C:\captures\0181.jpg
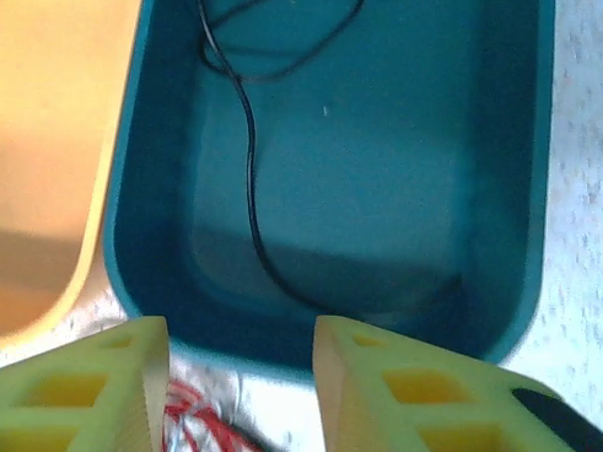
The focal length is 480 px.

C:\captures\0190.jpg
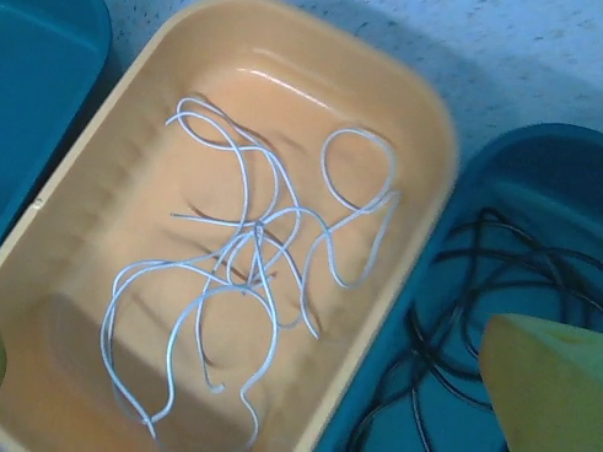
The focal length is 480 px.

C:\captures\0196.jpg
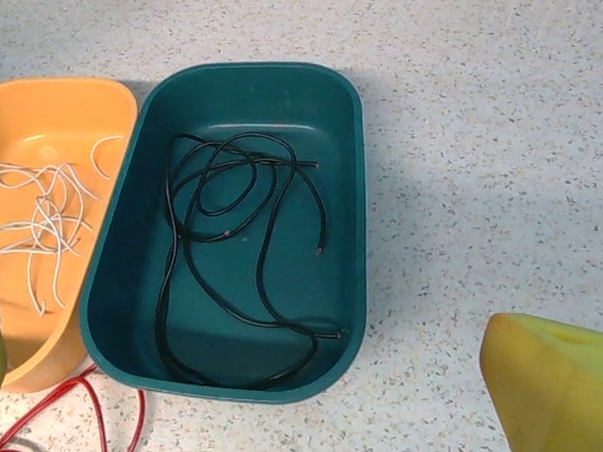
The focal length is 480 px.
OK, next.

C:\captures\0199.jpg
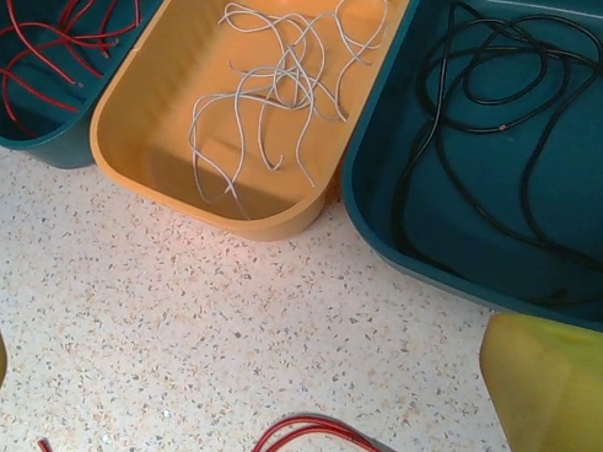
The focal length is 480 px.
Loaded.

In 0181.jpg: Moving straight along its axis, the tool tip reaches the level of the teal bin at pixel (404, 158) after 15 centimetres.
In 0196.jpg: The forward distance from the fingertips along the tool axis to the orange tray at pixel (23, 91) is 33 centimetres.
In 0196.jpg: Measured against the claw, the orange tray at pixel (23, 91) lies left.
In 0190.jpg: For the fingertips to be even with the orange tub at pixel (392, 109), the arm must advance 18 centimetres.
